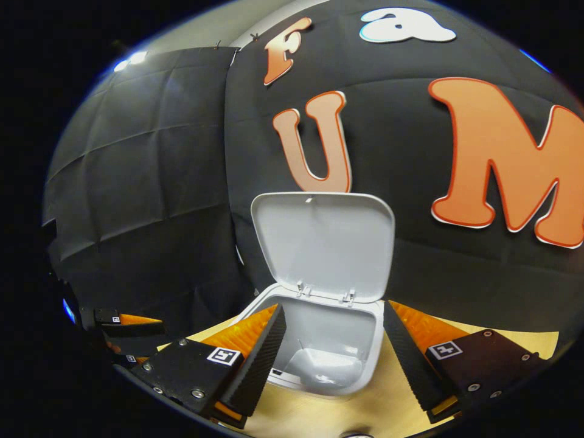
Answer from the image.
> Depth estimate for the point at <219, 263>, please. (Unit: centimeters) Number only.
87.8
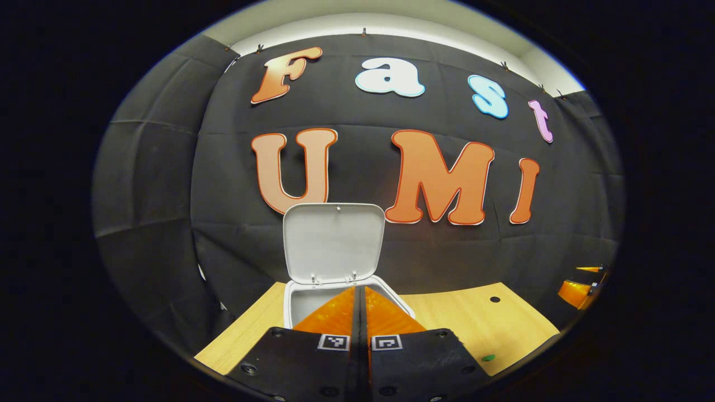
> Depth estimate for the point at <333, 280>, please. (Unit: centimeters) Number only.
37.4
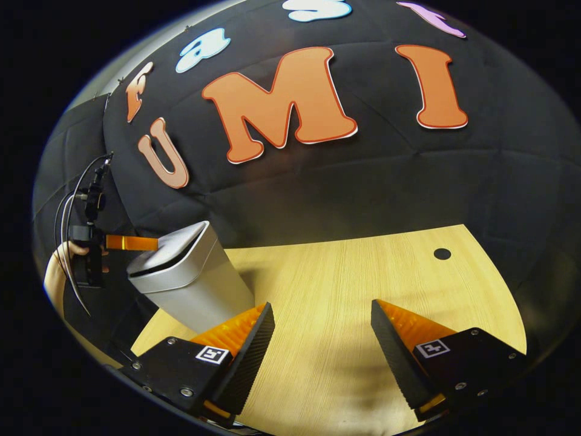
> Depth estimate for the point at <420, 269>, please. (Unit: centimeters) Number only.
35.5
